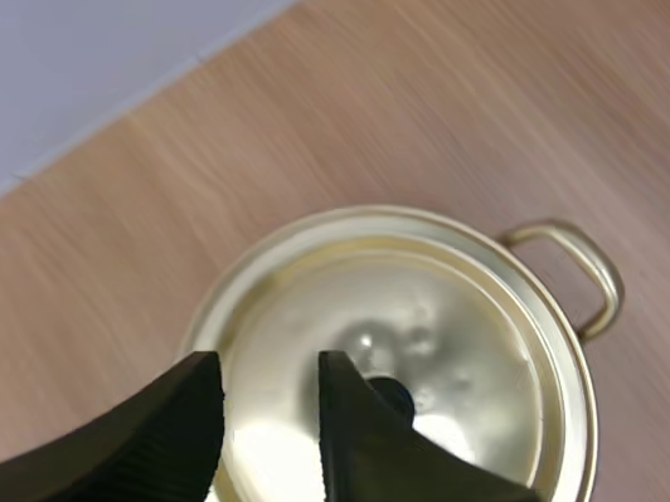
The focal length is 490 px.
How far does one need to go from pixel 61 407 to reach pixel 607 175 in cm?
34.8

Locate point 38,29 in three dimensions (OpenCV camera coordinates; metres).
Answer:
(-0.145, -0.108, 0.232)

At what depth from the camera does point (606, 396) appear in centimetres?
26.7

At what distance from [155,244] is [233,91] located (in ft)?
0.365

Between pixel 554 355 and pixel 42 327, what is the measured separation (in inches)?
11.03

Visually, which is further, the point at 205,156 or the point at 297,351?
the point at 205,156

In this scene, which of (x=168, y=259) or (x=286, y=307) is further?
(x=168, y=259)

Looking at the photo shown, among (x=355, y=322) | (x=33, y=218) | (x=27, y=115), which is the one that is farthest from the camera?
(x=33, y=218)

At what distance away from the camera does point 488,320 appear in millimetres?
211

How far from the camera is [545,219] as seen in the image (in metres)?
0.289

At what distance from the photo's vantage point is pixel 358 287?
217 millimetres

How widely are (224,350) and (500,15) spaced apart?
27.2 centimetres

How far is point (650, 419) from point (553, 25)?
0.796 feet

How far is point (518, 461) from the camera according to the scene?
0.650 ft

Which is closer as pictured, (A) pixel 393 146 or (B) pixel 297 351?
(B) pixel 297 351

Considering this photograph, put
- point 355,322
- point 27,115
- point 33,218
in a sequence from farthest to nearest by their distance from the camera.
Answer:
point 33,218
point 27,115
point 355,322

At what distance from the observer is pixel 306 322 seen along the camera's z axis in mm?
214

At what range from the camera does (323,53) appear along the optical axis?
12.56 inches

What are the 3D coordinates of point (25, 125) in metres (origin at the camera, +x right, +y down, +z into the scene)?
(-0.180, -0.073, 0.277)

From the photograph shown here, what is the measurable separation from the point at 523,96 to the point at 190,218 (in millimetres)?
220

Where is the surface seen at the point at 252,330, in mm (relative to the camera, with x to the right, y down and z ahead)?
(-37, 35, 217)

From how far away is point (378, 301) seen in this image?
0.700 ft

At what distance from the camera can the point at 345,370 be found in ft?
0.362
